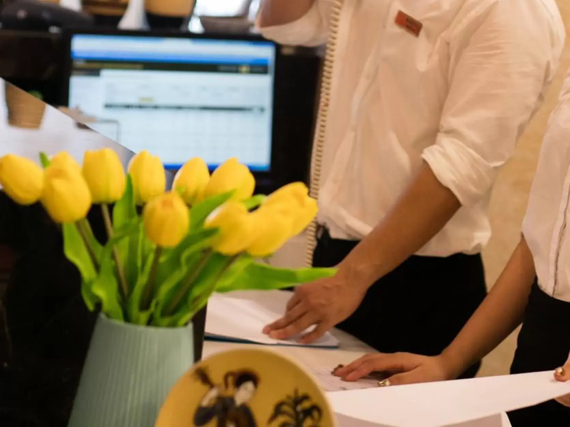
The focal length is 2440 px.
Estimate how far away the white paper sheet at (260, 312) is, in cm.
292.7
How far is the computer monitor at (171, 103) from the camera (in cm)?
374.6
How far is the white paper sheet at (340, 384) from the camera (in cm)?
275.0
